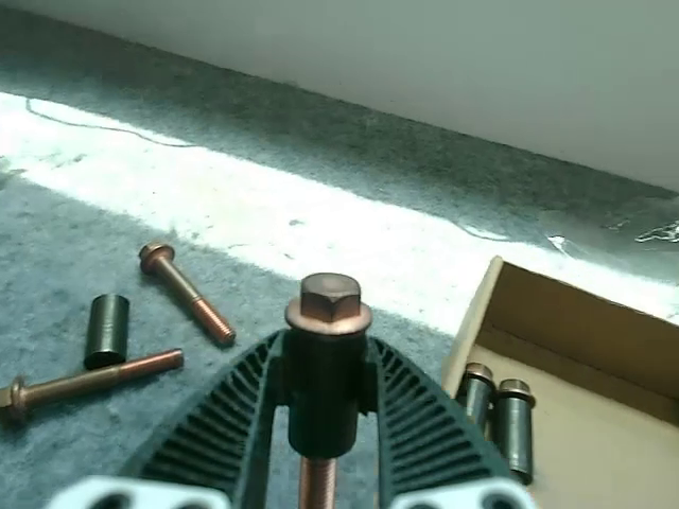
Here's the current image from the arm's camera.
i need the depth for point (633, 329)
Measure in cm. Digits only.
23.7

Let me know the depth of point (353, 295). Measure in cm. Digits only.
11.1

which one closer to camera, point (414, 129) or point (20, 321)?
point (20, 321)

the camera and point (383, 222) less than 70cm apart? Answer yes or no.
yes

